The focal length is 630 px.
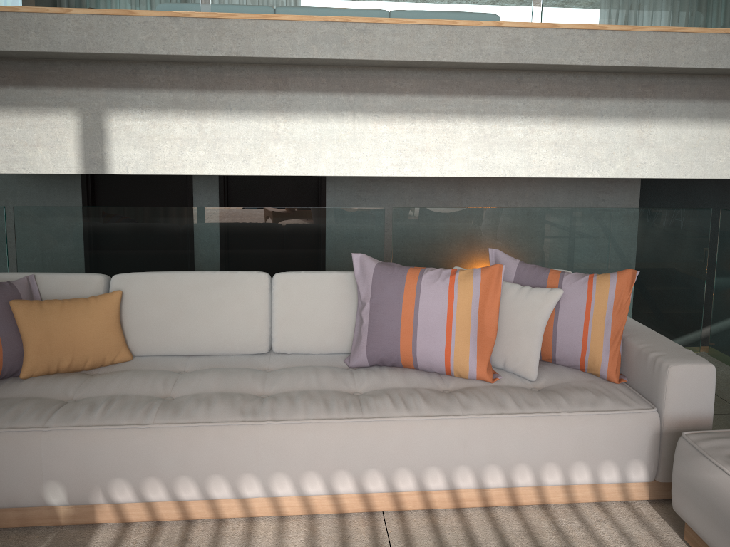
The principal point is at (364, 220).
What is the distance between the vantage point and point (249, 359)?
2886 millimetres

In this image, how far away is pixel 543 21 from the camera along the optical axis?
326 cm

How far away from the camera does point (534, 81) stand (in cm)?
339

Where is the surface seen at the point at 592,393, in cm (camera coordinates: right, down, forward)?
(90, 68, 248)

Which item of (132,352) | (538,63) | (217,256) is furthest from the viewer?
(217,256)

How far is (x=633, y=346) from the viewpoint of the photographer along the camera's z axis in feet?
8.56

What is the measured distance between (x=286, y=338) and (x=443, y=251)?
55.3 inches

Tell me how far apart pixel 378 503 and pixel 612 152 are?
7.38 feet

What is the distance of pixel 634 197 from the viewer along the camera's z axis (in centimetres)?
528

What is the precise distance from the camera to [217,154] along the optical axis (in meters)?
3.28

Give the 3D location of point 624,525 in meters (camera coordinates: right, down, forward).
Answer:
(0.96, 1.12, 2.32)

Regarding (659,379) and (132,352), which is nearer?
(659,379)

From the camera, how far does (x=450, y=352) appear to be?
2.62 metres

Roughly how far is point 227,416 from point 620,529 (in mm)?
1484

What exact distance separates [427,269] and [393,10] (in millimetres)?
1348

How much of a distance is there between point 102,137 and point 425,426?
2160mm

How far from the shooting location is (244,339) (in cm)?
290

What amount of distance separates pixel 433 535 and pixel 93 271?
258 cm

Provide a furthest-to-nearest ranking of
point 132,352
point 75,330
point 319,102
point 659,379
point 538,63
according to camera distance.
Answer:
point 319,102 > point 538,63 > point 132,352 > point 75,330 > point 659,379

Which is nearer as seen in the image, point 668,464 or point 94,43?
point 668,464

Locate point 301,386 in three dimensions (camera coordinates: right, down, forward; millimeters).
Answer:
(-258, 671, 2549)

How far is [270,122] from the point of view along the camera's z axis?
3.29 meters
